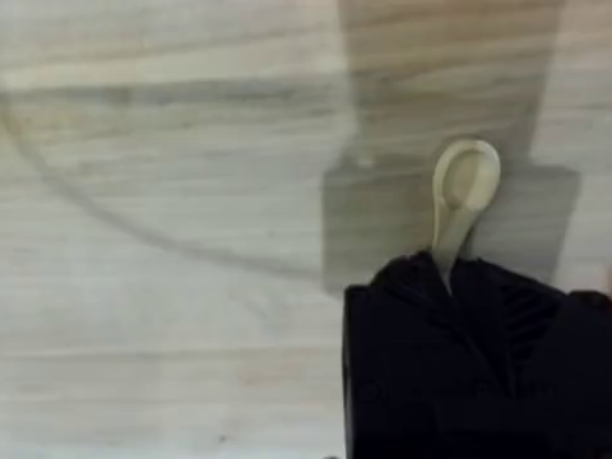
Where along the depth axis is the smooth pale wooden spoon at (462, 191), counting from the camera? No need to be exact. It's about 0.20 m away.
Where along the depth axis is the spot at pixel (483, 49), counting from the camera? No need to be exact. It's about 0.16 m away.
Where along the depth axis is the spot at pixel (202, 42), counting from the camera? No need to be exact. It's about 0.17 m away.
